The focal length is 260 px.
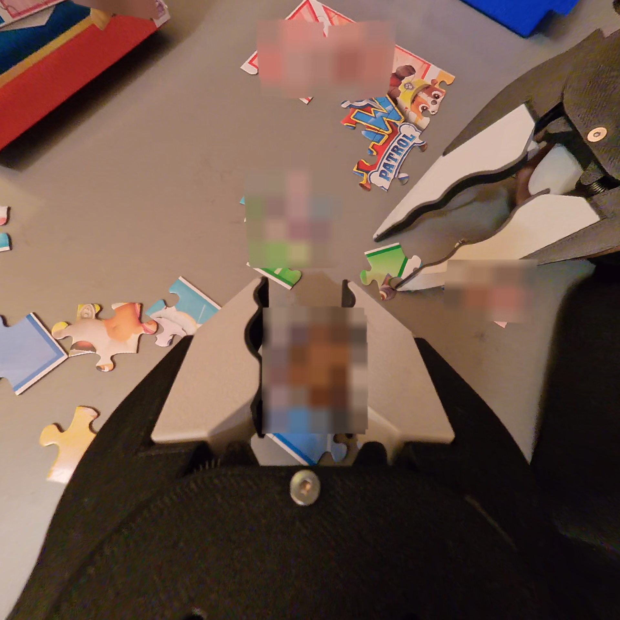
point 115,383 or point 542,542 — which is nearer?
point 542,542

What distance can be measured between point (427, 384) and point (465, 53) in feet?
1.17

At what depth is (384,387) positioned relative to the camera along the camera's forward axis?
0.248 feet

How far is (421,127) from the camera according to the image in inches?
9.17

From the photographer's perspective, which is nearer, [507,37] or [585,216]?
[585,216]

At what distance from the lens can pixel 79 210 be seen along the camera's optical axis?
182 mm

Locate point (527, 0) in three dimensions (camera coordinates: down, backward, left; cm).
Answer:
(-30.1, -25.3, -21.1)

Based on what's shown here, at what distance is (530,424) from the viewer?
180 millimetres

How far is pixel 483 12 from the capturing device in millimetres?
277

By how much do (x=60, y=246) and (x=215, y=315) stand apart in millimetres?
152

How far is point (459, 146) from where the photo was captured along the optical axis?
15.2cm

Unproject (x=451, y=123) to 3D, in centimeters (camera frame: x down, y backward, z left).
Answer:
(-17.0, -23.8, -12.9)

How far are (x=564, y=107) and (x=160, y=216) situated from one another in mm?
239

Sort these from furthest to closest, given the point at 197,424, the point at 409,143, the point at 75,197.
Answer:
the point at 409,143 → the point at 75,197 → the point at 197,424

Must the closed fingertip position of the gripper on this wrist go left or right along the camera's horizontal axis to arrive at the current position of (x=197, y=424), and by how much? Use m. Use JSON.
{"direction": "left", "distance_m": 0.028}

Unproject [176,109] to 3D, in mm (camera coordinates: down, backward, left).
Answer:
(-161, -210, 107)

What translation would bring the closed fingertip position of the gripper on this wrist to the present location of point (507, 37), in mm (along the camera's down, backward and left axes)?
(-273, -121, -208)

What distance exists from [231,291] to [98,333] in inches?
3.32

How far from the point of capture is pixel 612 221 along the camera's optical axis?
11.9 cm

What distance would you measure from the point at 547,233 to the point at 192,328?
208 mm

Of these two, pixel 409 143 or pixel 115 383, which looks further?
pixel 409 143

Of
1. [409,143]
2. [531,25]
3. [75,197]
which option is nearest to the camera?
[75,197]

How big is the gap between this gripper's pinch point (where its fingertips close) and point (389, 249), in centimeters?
8.5

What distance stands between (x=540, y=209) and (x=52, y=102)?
1.026 ft

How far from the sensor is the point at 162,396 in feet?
0.24

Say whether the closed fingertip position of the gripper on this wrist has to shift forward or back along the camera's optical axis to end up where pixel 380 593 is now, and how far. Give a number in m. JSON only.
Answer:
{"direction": "back", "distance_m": 0.114}

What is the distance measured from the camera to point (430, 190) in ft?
0.53
